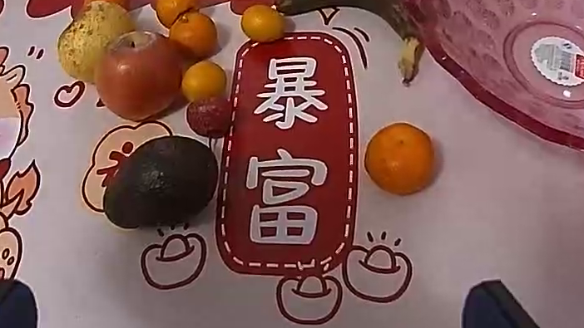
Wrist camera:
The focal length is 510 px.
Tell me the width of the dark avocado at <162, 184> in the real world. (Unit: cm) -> 7.2 cm
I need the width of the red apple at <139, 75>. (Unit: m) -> 0.065 m
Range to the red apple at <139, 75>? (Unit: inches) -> 14.3 in
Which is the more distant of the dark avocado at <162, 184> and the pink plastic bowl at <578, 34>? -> the pink plastic bowl
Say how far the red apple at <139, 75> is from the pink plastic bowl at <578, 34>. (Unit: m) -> 0.368 m
